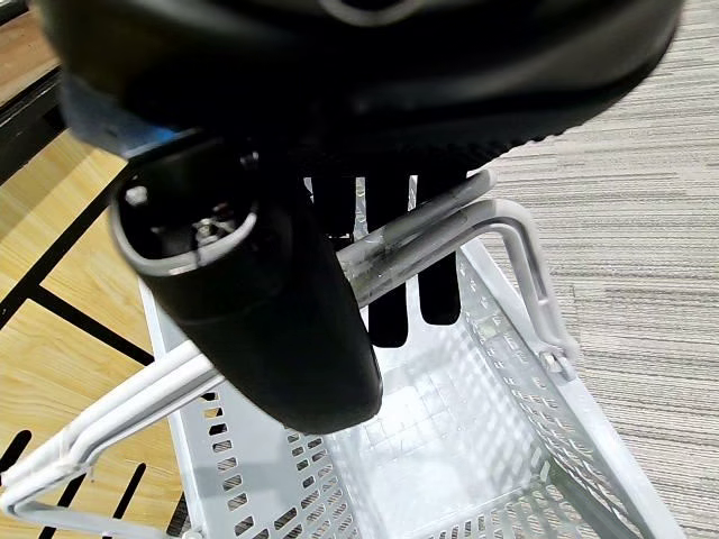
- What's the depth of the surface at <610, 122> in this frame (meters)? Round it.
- Around 0.91 meters.
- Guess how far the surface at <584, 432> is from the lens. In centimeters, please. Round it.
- That's 18 centimeters.
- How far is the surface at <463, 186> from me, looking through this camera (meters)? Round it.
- 0.10 meters or so.
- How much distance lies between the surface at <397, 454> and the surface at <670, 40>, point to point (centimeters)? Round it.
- The distance is about 37 centimeters.
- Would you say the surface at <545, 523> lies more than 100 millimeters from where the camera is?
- yes
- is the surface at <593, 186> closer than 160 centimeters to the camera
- yes
